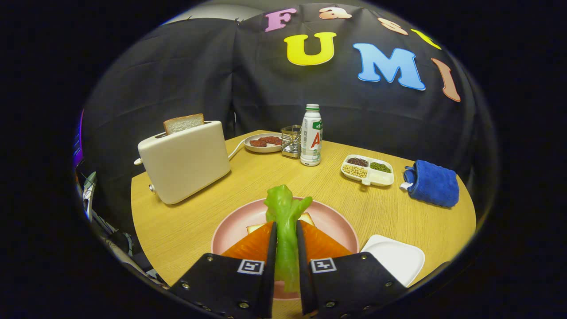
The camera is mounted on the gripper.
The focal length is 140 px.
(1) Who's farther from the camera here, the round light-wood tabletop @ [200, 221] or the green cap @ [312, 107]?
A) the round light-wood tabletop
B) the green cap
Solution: B)
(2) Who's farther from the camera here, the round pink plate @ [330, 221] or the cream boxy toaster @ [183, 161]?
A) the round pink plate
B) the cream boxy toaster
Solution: B)
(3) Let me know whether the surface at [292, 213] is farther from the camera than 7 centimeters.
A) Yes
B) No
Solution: A)
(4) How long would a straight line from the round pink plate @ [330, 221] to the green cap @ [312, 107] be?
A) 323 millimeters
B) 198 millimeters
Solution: A)
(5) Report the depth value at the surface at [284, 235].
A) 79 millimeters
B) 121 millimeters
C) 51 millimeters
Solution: B)
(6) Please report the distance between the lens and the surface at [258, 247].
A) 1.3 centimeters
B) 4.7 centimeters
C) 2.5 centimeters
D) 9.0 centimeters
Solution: D)
